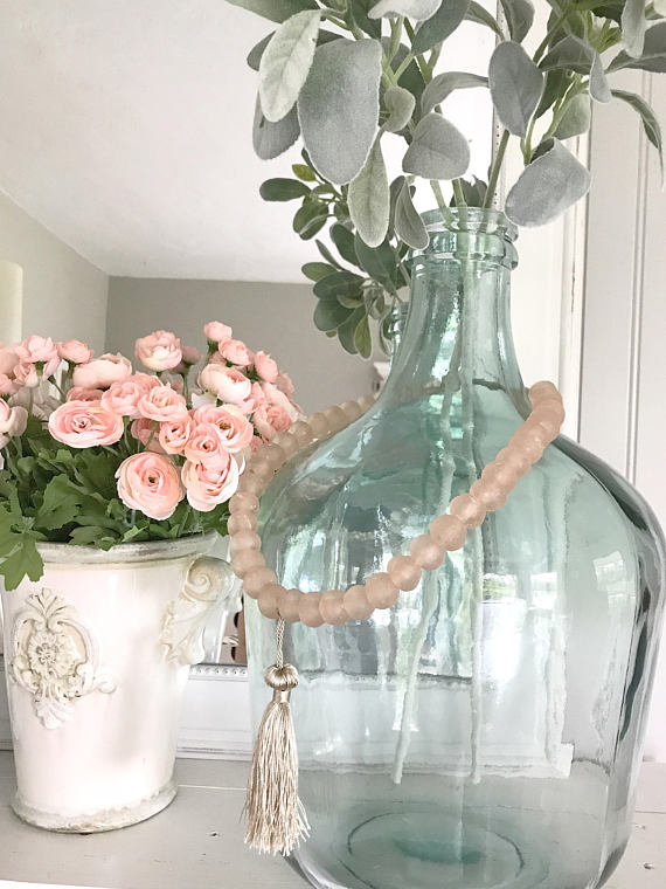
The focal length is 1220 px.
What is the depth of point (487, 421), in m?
0.793
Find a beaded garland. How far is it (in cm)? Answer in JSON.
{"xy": [420, 546], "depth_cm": 72.8}
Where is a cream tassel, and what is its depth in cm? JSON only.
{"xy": [276, 770], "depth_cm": 76.0}
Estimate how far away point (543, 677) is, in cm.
76.5
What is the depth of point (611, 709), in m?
0.781
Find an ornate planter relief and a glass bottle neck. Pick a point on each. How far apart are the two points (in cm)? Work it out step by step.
Ornate planter relief: pixel (55, 657), depth: about 88.7 cm
Glass bottle neck: pixel (459, 315), depth: about 81.2 cm
Offset in the image plane: about 37.3 cm
Depth offset = 88.7 - 81.2 = 7.5 cm
Total distance = sqrt(offset in the image plane^2 + depth offset^2) = sqrt(37.3^2 + 7.5^2) = 38.0 cm
